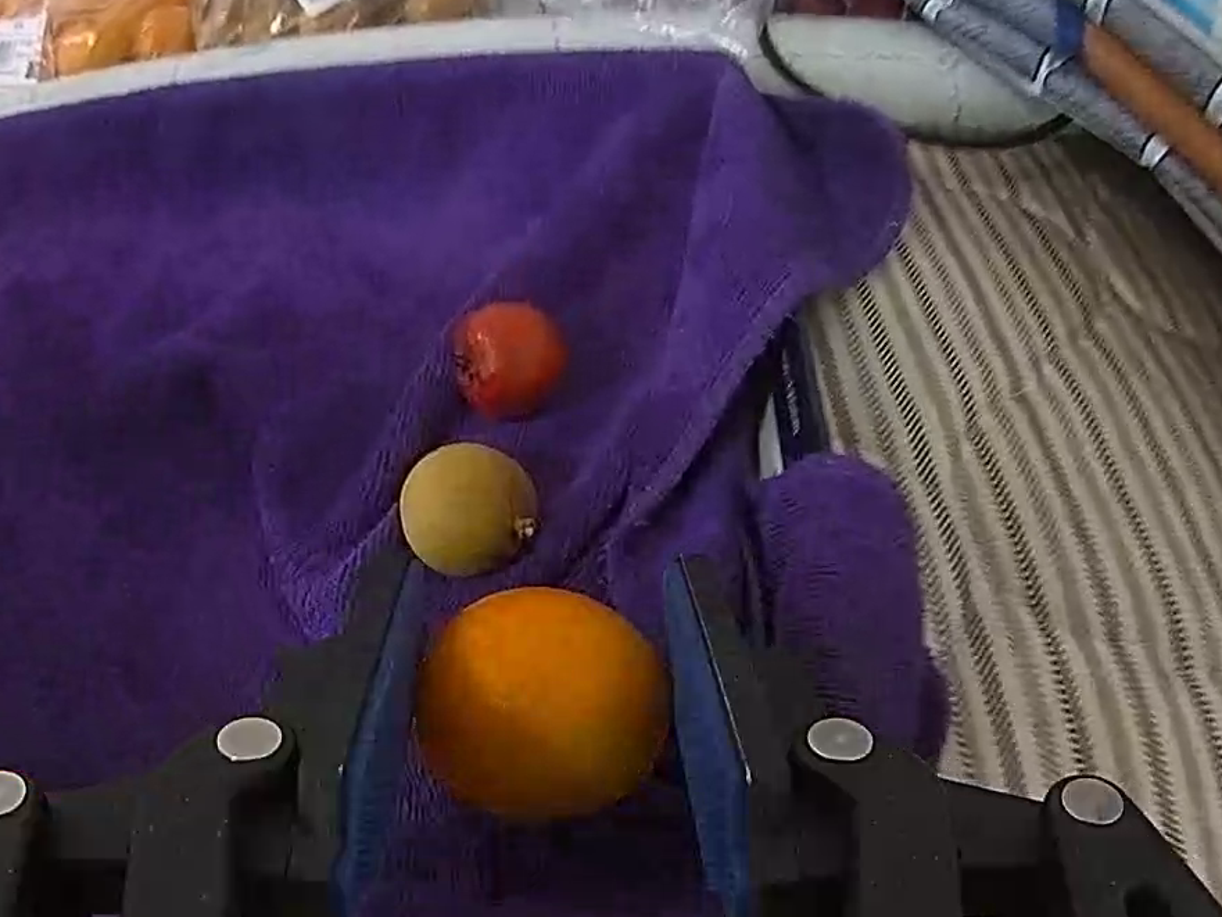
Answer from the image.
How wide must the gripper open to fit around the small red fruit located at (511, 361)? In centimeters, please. 2 cm
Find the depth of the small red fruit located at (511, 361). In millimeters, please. 168 mm
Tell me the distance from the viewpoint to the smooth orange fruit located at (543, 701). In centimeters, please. 10 cm
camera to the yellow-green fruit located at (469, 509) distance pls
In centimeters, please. 14 cm
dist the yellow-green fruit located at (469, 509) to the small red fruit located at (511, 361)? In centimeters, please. 4 cm
